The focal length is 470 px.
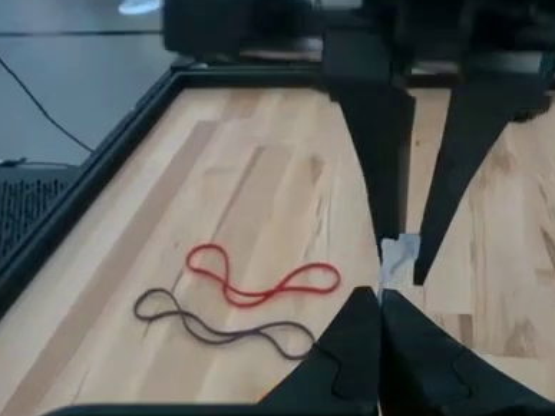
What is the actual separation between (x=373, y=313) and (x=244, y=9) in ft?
0.359

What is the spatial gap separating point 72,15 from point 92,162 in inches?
141.74

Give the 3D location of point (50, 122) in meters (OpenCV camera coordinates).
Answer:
(-1.078, -0.406, 2.401)

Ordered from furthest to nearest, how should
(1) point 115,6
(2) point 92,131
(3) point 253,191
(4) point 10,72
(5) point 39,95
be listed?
(1) point 115,6 → (4) point 10,72 → (5) point 39,95 → (2) point 92,131 → (3) point 253,191

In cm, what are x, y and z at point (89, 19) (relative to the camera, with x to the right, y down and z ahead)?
(-129.0, -130.8, 347.8)

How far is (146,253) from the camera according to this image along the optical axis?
1.377 ft

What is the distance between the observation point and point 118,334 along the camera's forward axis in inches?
14.10

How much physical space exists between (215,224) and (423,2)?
0.318 m

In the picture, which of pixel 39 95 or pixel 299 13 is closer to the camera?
pixel 299 13

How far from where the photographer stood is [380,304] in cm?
9.3

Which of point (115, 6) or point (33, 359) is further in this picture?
point (115, 6)

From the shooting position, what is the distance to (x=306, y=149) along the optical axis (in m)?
0.497

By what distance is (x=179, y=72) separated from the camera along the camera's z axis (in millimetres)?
647

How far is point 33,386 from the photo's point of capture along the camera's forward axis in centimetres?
33.8

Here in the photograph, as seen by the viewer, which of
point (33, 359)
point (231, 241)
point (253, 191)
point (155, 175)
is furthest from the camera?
point (155, 175)

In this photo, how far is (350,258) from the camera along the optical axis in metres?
0.373

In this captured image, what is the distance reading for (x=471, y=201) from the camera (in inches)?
15.58

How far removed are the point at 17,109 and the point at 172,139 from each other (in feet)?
7.798

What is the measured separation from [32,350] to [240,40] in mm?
310

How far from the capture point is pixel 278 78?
2.001ft

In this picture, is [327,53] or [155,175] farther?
[155,175]

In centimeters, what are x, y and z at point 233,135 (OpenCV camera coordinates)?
(-4.8, -8.1, 54.2)

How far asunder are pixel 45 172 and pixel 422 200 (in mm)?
676
